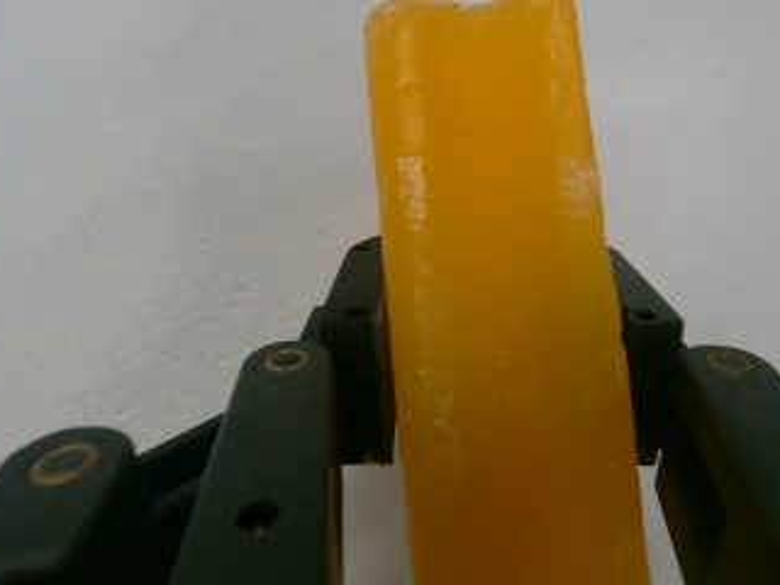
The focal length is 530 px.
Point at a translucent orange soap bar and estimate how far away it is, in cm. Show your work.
Position in the image: (510, 359)
Endpoints: (388, 304), (613, 282)
Size in the image = √((613 − 388)² + (304 − 282)²) = 226 px
Real size ≈ 3.3 cm
Distance = focal length × real size / size in the image = 530 × 3.3 / 226 = 7.7 cm
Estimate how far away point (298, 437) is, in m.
0.061
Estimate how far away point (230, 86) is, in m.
0.140
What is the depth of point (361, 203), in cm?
13.6
